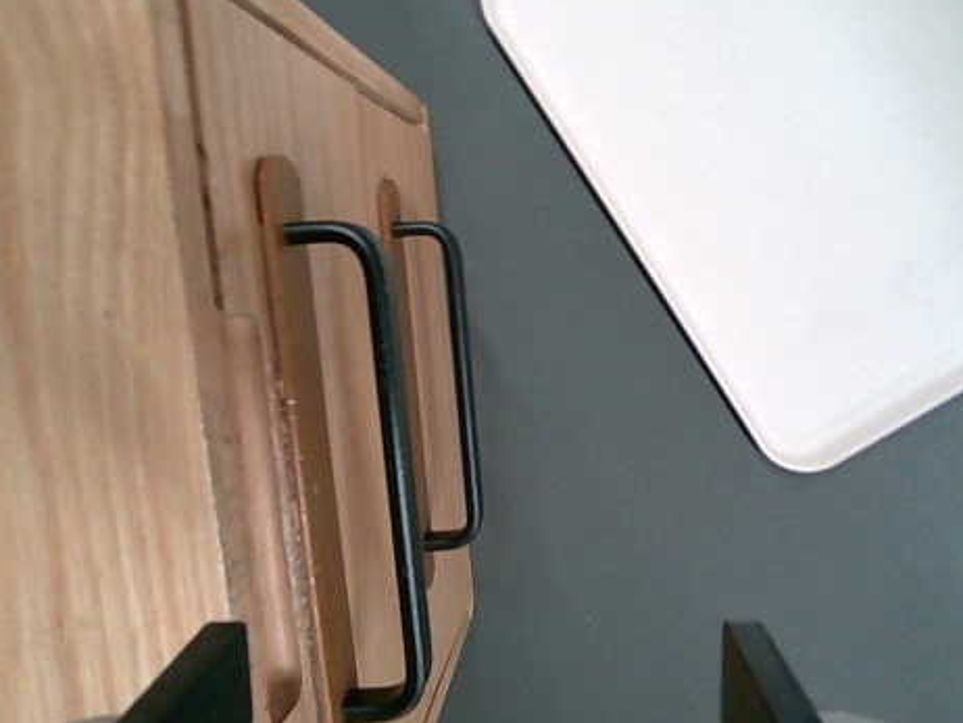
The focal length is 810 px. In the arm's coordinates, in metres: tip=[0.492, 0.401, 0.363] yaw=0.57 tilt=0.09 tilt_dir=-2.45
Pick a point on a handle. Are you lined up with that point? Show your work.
Handle: at (365, 705)
Going straight down, the gripper lands at: (567, 361)
Error right in the image ~ -0.057 m
Error up in the image ~ -0.078 m
Image right, in the arm's axes = (cos(yaw), sin(yaw)) = (cos(0.57), sin(0.57)) = (0.842, 0.540)
Image up, in the arm's axes = (-sin(yaw), cos(yaw)) = (-0.540, 0.842)
Move = error right * image right + error up * image up = -0.057 * (0.842, 0.540) + (-0.078) * (-0.540, 0.842) = (-0.006, -0.096) m
New position = tip + move = (0.492, 0.401) + (-0.006, -0.096) = (0.486, 0.305) m
Distance to move = sqrt((-0.006)**2 + (-0.096)**2) = 0.096 m
Lined up (within 0.02 m)? 0.096 >= 0.02, so no
